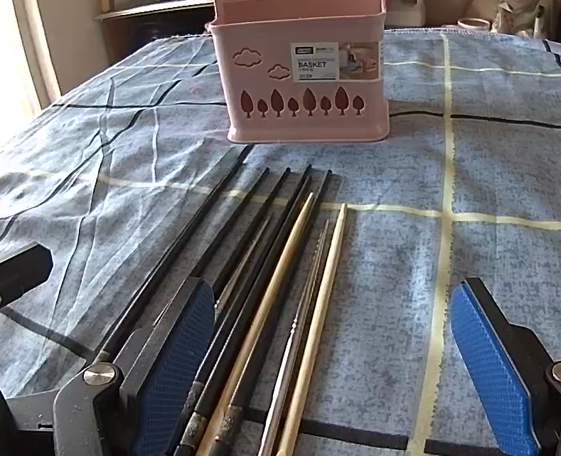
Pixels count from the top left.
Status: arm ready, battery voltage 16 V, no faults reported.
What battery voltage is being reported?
16 V
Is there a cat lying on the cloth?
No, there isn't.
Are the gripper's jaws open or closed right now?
The gripper is open.
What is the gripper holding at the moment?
Nothing that I can see
Depth estimate for the pink utensil basket at pixel (308, 65), please. In centimetres, please. No need to be exact. Return JSON.
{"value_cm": 34}
